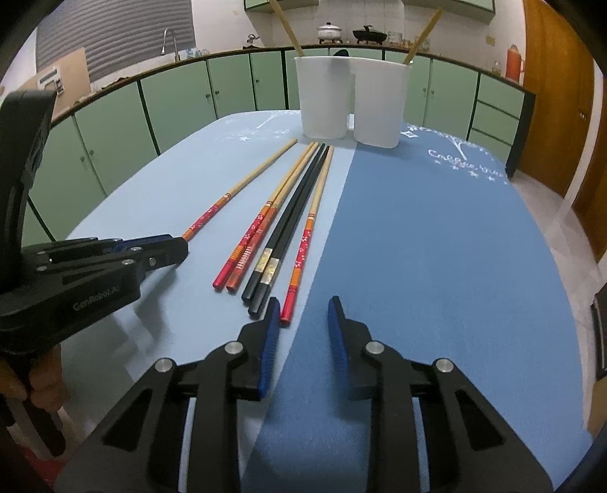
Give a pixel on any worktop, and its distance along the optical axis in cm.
(x=436, y=242), 15.9cm
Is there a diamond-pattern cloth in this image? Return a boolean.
false
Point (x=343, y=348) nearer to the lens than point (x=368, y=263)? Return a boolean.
true
